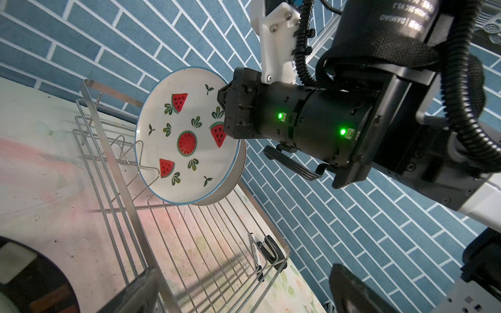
Prompt: For the gripper to distance itself from the dish rack at 206,258, does it need to move left or right?
[a] left
[b] right
Response: b

Prompt: To get the watermelon-print plate at 188,148 onto the dish rack at 206,258, is the required image direction down or up?
[a] up
[b] down
Response: b

Prompt: Tell me: right or left, which direction moves the gripper toward the watermelon-print plate at 188,148?
[a] left
[b] right
Response: a

